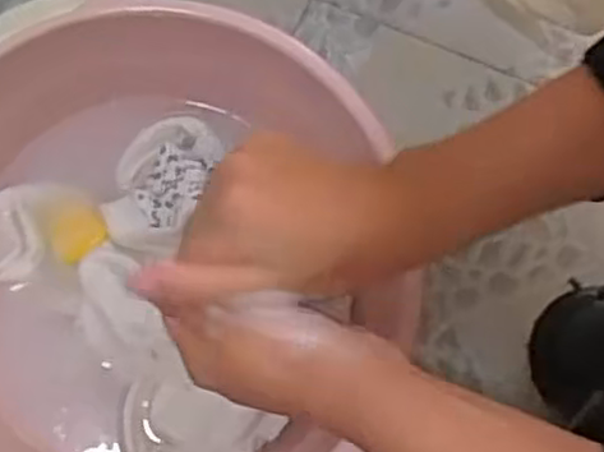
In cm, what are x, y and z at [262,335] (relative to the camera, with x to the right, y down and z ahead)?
(-1.7, 4.4, 36.1)

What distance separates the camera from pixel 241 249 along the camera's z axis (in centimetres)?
35.6

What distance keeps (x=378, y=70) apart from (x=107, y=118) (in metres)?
0.205

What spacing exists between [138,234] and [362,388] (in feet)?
0.791

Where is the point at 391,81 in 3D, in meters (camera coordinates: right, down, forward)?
(0.066, -0.108, 0.640)

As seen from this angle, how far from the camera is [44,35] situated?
501 millimetres

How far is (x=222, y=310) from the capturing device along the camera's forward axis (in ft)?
1.208

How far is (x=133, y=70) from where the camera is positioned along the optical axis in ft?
1.818

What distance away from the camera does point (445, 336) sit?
0.619m

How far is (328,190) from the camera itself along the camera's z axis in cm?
36.8

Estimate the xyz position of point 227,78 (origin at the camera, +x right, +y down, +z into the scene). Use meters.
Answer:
(-0.049, -0.097, 0.557)

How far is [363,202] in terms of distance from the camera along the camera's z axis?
0.369 metres

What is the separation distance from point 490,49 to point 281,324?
0.380 metres

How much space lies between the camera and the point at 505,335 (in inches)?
24.44

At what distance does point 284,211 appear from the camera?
0.360 meters

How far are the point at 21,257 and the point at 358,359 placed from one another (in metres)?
0.295
